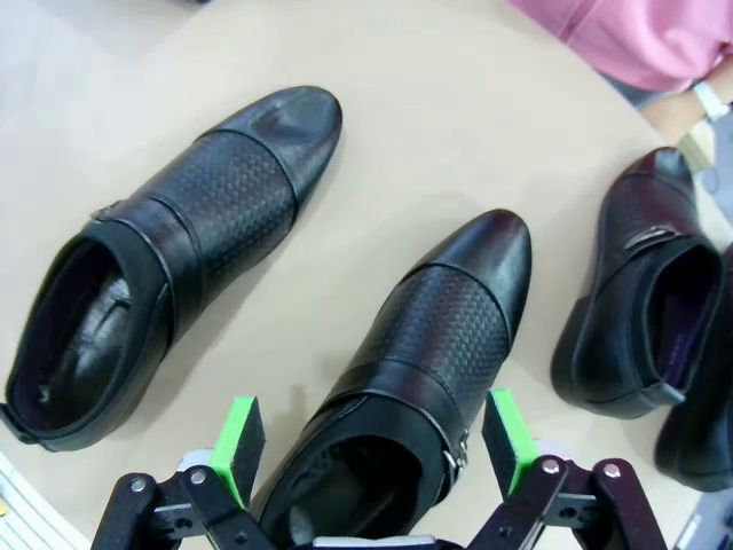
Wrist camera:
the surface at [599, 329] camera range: 24.0 centimetres
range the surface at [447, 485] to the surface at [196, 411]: 15.9 centimetres
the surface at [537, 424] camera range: 27.4 centimetres
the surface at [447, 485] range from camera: 18.4 centimetres
